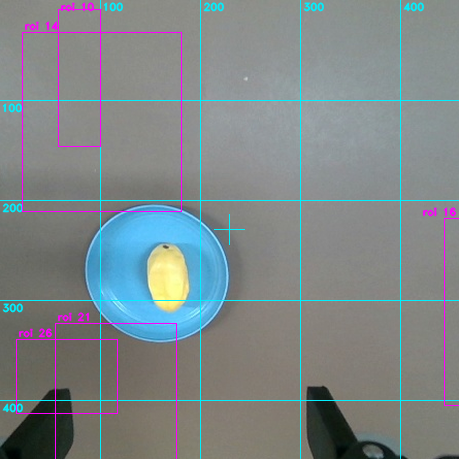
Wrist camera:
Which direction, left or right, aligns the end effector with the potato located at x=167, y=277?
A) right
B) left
B) left
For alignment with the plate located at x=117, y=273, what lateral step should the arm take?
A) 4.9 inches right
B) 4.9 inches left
B) 4.9 inches left
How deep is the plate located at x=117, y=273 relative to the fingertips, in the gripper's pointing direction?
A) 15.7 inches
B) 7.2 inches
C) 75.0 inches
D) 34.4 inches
A) 15.7 inches
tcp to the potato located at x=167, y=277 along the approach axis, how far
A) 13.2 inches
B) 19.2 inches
A) 13.2 inches
